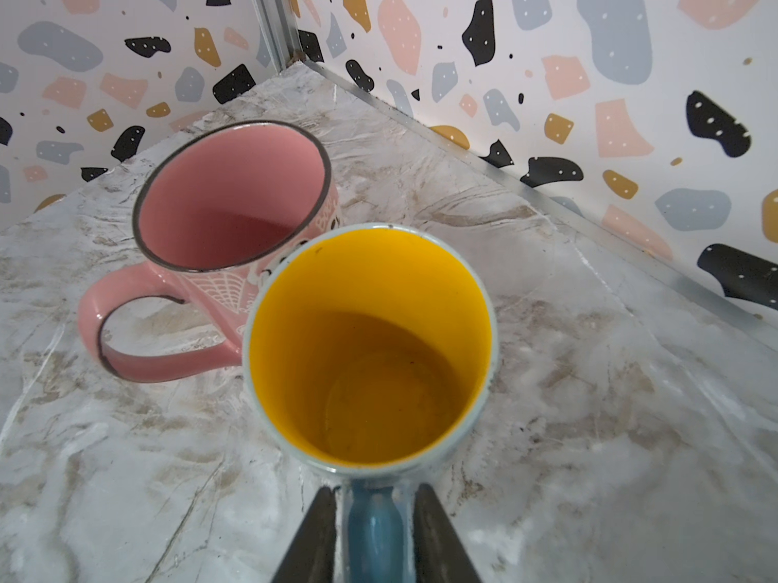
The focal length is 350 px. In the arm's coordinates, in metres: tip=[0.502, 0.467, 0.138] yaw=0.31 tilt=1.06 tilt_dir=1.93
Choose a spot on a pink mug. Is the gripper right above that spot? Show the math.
Pink mug: pixel (239, 196)
Spot straight below the gripper: (370, 504)
Gap right in the image ≈ -0.071 m
Gap up in the image ≈ 0.141 m
Image right, in the arm's axes = (cos(yaw), sin(yaw)) = (cos(0.31), sin(0.31)) = (0.952, 0.305)
Image up, in the arm's axes = (-sin(yaw), cos(yaw)) = (-0.305, 0.952)
Move = gap right * image right + gap up * image up = -0.071 * (0.952, 0.305) + 0.141 * (-0.305, 0.952) = (-0.111, 0.113) m
Goal = tip + move = (0.502, 0.467) + (-0.111, 0.113) = (0.391, 0.580) m
Length of the move = sqrt((-0.111)^2 + 0.113^2) = 0.158 m
Lined up (within 0.02 m)? 0.158 >= 0.02, so no
